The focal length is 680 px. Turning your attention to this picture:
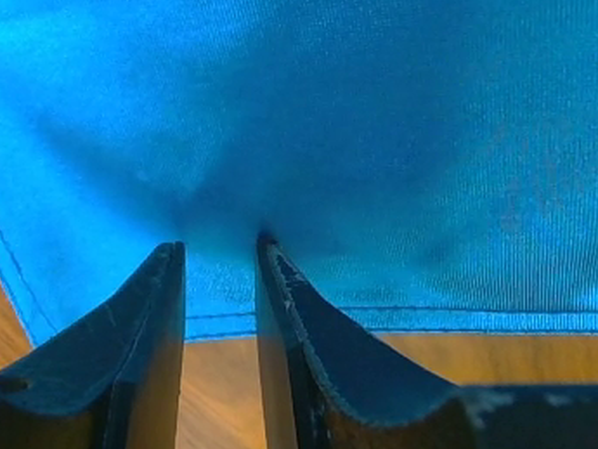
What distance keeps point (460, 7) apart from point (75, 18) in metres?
0.069

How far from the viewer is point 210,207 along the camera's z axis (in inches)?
5.95

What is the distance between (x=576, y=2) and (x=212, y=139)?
69 millimetres

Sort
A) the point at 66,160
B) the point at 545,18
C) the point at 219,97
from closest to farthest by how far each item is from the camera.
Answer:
the point at 545,18 < the point at 219,97 < the point at 66,160

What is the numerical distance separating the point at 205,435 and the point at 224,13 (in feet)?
0.500

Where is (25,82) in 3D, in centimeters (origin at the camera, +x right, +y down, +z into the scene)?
(-5.8, -3.0, 13.6)

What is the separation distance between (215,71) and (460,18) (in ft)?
0.145

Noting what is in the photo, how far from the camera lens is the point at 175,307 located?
12.0 centimetres

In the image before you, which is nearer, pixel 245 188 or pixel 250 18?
pixel 250 18

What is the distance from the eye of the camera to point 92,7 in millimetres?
121

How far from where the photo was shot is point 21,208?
0.164m

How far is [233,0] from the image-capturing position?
11.4 centimetres

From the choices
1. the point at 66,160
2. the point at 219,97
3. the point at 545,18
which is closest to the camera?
the point at 545,18

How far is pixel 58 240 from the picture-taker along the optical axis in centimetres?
16.9

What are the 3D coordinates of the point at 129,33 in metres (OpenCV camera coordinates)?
(-0.032, -0.036, 0.123)

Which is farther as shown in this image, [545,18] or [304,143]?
[304,143]

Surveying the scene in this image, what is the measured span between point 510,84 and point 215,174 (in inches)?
2.40

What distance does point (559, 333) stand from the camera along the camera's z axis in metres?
0.150

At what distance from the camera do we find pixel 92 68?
5.13 inches

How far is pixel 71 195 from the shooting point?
157 mm

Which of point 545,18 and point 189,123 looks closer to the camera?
point 545,18

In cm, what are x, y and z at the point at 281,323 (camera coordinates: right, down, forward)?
(-0.3, 1.4, 10.0)

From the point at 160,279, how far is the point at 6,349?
5.25 inches
